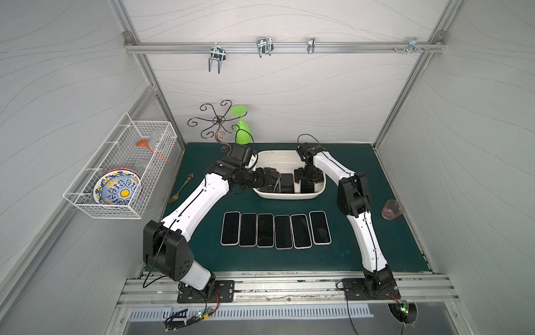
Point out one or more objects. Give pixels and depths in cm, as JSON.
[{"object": "dark pink case phone", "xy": [319, 220], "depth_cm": 93.4}, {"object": "cream case phone", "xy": [299, 226], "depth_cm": 90.4}, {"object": "rose case phone", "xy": [248, 222], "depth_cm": 92.0}, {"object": "mint green case phone", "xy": [265, 231], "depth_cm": 89.0}, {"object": "orange plastic funnel", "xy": [143, 143], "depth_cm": 78.8}, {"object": "white vent strip", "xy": [312, 312], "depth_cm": 71.1}]
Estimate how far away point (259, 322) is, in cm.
69.4
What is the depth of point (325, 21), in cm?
77.0
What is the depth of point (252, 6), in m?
0.737
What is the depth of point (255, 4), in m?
0.740
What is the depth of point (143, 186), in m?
0.616
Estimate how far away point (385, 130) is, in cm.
116.2
